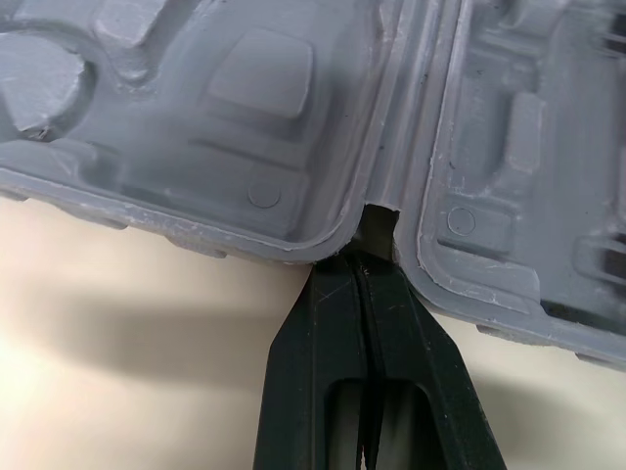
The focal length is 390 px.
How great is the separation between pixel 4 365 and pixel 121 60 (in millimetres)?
79

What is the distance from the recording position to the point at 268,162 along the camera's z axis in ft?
0.325

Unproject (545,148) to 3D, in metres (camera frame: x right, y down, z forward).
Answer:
(0.064, -0.024, 0.106)

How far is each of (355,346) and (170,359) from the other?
1.96 inches

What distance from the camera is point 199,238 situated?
0.263 feet

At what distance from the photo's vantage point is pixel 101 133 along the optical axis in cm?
9.6

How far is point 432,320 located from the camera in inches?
2.71

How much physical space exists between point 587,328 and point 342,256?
2.11 inches

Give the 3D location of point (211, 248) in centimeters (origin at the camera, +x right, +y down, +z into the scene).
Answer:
(-2.2, 0.3, 8.3)

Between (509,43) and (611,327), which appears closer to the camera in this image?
(611,327)

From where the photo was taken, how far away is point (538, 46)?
0.382 ft

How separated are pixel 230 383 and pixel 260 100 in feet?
0.233

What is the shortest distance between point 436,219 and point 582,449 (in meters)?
0.067

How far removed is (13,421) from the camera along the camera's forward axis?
8.4cm

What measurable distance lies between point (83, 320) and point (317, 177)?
0.215 feet

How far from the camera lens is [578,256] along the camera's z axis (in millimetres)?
99

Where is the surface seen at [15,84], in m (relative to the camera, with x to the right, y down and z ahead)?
(-0.072, -0.036, 0.092)

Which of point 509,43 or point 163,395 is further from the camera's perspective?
point 509,43

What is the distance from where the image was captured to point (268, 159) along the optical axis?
9.9cm

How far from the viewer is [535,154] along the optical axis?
0.340 feet
